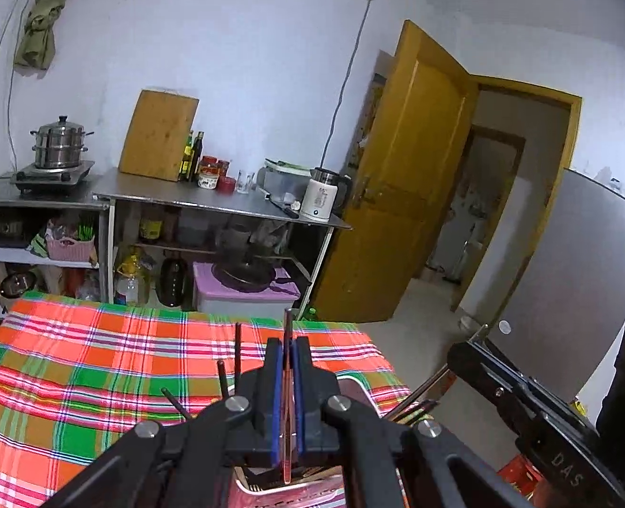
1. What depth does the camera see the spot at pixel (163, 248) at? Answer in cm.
Approximately 136 cm.
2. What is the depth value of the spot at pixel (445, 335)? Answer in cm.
Depth: 234 cm.
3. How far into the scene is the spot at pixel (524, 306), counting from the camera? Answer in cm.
89 cm, roughly.
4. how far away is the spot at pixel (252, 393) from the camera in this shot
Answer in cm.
The depth is 8 cm.
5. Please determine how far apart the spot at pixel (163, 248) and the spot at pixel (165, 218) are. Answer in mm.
About 157 mm, straight-line.
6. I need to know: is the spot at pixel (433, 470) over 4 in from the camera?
No
